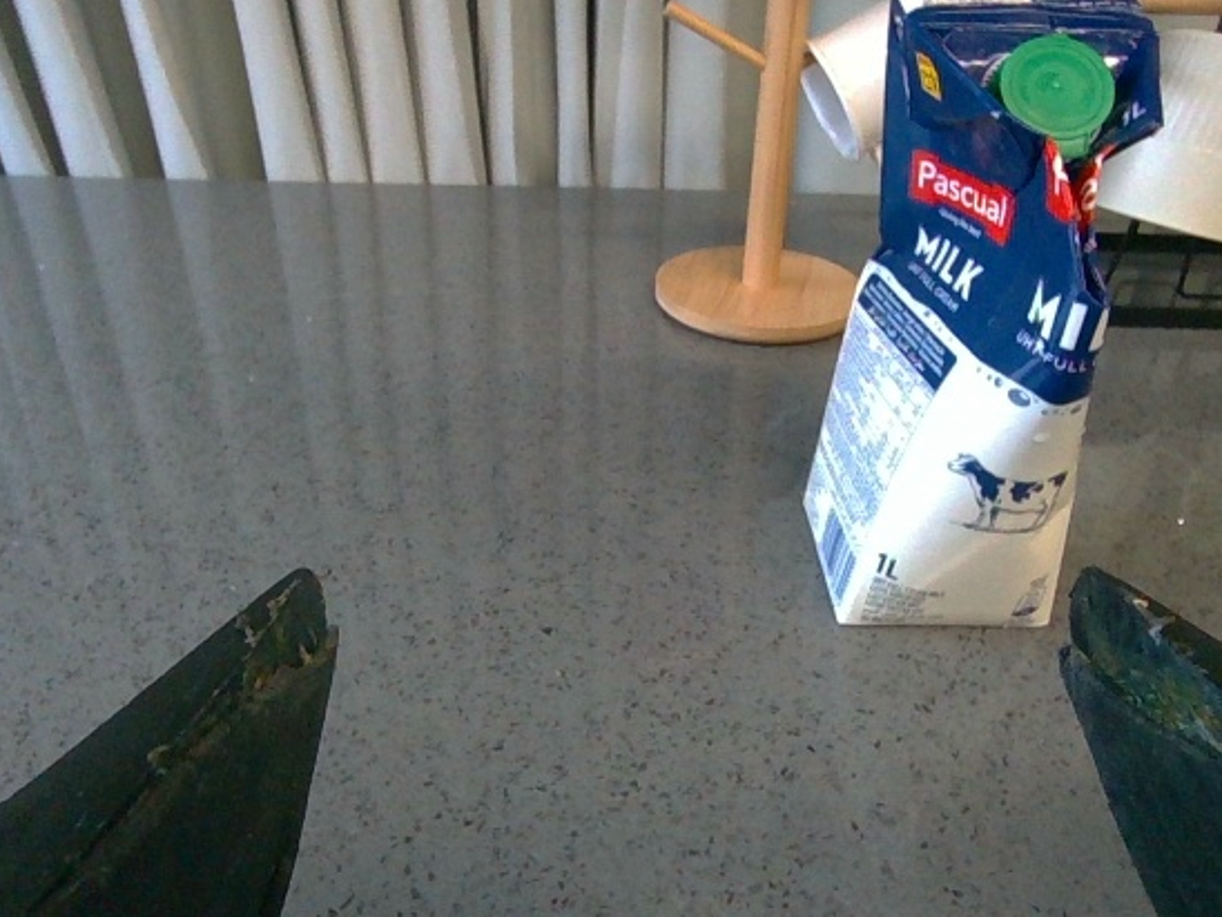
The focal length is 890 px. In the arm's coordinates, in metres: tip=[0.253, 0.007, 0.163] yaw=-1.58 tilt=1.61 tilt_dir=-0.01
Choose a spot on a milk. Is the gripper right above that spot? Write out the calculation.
Milk: at (971, 324)
Where the gripper would land: below the picture
Error right in the picture ~ 0.098 m
Error up in the picture ~ 0.154 m
Picture right, in the arm's axes = (cos(yaw), sin(yaw)) = (cos(-1.58), sin(-1.58)) = (-0.009, -1.000)
Picture up, in the arm's axes = (-sin(yaw), cos(yaw)) = (1.000, -0.009)
Move = error right * picture right + error up * picture up = 0.098 * (-0.009, -1.000) + 0.154 * (1.000, -0.009) = (0.153, -0.099) m
New position = tip + move = (0.253, 0.007) + (0.153, -0.099) = (0.406, -0.092) m
Distance to move = sqrt(0.153**2 + (-0.099)**2) = 0.182 m
Lined up (within 0.02 m)? 0.182 >= 0.02, so no
